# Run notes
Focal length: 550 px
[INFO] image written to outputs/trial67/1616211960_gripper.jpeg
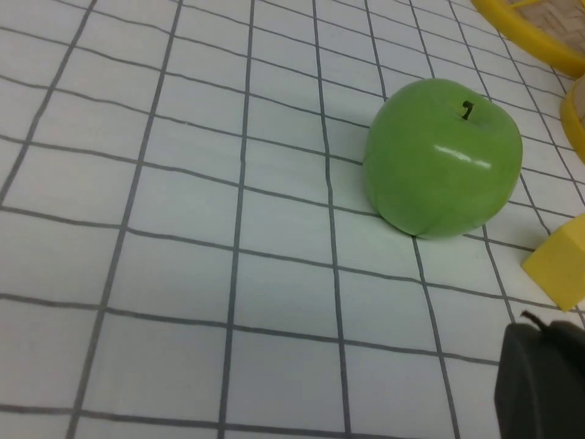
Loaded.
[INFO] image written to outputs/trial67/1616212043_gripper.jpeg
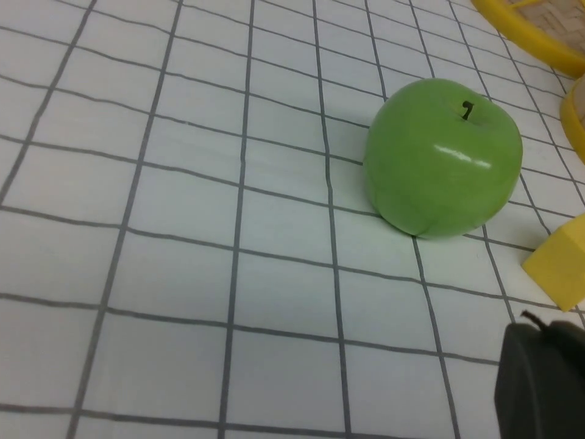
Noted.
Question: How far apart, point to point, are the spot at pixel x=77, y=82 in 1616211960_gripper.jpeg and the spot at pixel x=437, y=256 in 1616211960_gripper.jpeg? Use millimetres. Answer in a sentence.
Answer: It's about 194 mm.

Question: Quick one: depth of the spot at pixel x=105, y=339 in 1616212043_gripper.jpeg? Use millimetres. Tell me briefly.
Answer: Around 188 mm.

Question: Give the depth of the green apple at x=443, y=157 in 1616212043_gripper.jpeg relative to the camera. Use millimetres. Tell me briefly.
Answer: 237 mm from the camera.

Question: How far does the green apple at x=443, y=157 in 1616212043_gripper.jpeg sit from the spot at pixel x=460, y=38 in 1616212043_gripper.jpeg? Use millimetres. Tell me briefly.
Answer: Just about 278 mm.

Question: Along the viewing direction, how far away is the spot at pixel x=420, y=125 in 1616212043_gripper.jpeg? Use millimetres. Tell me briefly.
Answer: Estimated at 241 mm.

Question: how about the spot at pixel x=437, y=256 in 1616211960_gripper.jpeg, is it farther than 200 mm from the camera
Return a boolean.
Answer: True

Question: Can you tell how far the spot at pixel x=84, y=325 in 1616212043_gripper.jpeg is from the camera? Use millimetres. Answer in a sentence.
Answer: It's about 189 mm away.

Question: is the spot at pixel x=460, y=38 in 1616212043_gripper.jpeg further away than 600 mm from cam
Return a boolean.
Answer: False

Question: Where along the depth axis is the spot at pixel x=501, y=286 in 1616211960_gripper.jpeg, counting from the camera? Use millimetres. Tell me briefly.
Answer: Roughly 275 mm.

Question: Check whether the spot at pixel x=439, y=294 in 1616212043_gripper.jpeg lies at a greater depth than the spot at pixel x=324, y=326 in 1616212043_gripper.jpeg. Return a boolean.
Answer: True

